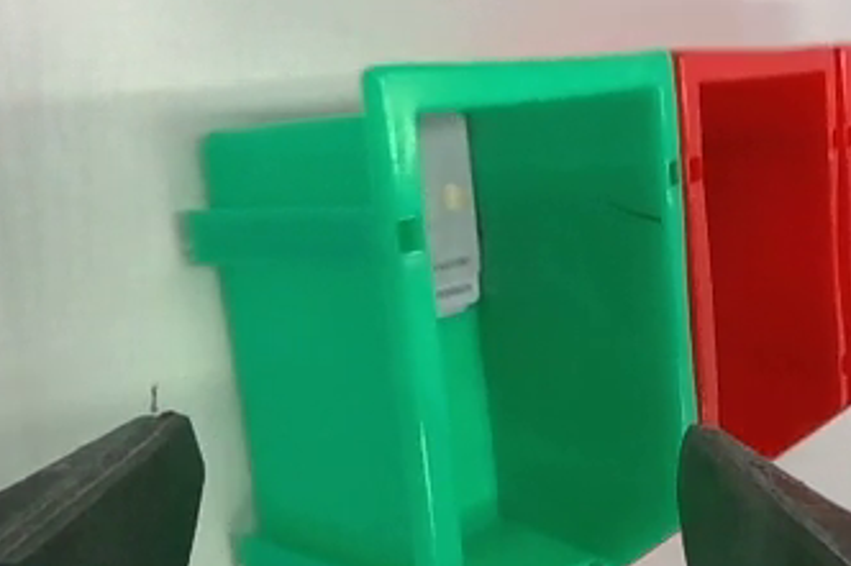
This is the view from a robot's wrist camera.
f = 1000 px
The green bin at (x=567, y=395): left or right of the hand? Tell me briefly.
The lateral correction needed for the green bin at (x=567, y=395) is to the right.

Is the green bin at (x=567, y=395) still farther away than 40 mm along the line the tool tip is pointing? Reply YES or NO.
YES.

